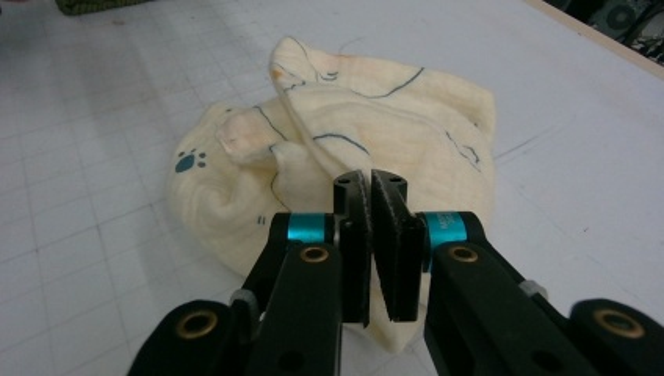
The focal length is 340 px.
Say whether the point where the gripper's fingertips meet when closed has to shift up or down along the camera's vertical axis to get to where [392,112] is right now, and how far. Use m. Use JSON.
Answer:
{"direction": "up", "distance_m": 0.036}

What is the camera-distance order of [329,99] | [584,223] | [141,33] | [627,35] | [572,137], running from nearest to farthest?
1. [329,99]
2. [584,223]
3. [572,137]
4. [141,33]
5. [627,35]

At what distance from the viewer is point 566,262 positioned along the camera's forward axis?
0.17 meters

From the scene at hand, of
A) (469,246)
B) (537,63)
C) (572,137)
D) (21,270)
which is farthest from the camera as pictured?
(537,63)

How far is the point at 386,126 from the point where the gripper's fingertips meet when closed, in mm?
31

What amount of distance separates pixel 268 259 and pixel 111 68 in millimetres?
222

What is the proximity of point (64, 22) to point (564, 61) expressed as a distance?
15.48 inches

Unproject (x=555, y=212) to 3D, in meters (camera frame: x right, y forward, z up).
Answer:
(0.123, 0.186, -0.014)

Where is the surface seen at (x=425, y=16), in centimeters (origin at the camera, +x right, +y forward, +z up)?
(8.4, 30.6, 15.4)

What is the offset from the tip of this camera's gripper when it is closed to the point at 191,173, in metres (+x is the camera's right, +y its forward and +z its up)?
(-0.068, 0.032, 0.013)

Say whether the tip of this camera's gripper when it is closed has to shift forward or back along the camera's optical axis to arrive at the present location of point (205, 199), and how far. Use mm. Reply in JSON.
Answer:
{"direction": "forward", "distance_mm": 22}

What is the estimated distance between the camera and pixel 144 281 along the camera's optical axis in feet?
0.47

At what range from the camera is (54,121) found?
7.60 inches

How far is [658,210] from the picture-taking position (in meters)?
0.19

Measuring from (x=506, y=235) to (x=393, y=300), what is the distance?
0.395ft

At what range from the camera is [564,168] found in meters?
0.21

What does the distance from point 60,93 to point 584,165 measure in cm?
32.7

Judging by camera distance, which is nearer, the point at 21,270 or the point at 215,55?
the point at 21,270

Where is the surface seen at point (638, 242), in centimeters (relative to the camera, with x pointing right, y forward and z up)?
(16.2, 17.9, -2.9)

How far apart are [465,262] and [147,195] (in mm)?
158

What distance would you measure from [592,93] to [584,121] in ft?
0.13

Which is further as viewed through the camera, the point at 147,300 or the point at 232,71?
the point at 232,71

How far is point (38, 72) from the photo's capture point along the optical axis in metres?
0.22

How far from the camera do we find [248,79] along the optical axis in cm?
23.1

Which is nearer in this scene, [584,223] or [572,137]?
[584,223]

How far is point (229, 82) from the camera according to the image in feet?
0.74

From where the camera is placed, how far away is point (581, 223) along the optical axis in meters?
0.18
